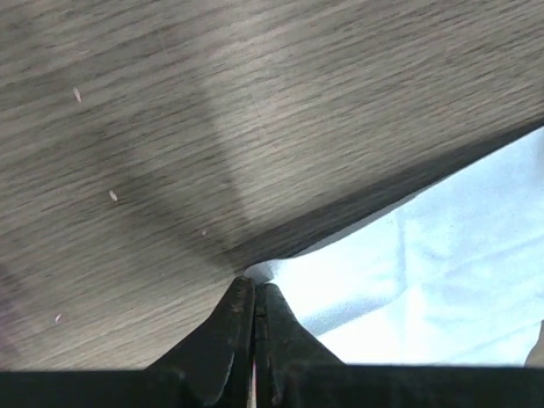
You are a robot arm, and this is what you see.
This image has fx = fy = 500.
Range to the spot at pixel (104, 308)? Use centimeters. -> It's 14.4 centimeters away.
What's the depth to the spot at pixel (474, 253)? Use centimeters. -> Roughly 18.6 centimeters from the viewpoint.
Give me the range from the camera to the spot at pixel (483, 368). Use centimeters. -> It's about 3.5 centimeters away.
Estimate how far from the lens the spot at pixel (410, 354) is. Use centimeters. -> It's about 20.7 centimeters away.
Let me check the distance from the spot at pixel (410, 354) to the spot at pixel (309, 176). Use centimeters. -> Roughly 10.6 centimeters in a straight line.
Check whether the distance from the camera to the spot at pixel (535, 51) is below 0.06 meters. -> no
